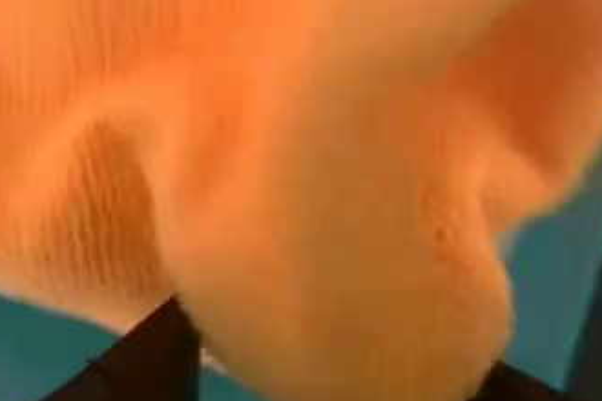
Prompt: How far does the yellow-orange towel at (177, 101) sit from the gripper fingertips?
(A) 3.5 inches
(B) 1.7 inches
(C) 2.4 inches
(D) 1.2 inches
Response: B

